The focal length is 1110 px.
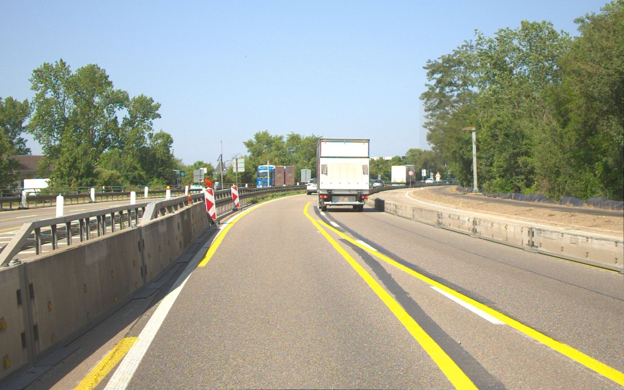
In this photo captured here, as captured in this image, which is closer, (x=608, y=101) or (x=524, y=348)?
(x=524, y=348)

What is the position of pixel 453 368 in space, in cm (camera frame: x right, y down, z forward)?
(117, 144, 911)

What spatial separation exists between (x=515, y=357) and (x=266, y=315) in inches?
150

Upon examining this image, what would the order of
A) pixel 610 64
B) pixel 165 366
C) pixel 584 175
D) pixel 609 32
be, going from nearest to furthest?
pixel 165 366 < pixel 610 64 < pixel 609 32 < pixel 584 175

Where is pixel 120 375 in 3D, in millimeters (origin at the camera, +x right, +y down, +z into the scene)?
(-1483, 1435, 8700)

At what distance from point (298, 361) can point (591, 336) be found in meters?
3.25

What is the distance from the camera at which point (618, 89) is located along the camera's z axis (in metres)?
47.8

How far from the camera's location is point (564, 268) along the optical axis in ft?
63.7

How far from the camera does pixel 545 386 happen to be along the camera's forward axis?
826cm

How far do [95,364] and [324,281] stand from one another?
25.0 ft

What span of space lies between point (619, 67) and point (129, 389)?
137 ft

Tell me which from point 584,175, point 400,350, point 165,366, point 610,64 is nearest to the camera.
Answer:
point 165,366

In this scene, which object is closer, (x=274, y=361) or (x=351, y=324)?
(x=274, y=361)

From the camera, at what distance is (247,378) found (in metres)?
8.63

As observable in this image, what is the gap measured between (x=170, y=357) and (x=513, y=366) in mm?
2922

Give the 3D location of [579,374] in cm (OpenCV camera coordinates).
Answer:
(214, 145, 884)

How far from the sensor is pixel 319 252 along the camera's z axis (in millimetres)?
23696

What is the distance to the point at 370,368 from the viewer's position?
9.16m

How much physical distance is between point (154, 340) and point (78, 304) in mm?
795

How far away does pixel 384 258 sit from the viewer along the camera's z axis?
21.9 m

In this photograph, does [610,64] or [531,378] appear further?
[610,64]

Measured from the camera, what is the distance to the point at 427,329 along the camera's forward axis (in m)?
11.4

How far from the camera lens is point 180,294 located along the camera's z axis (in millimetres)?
14816
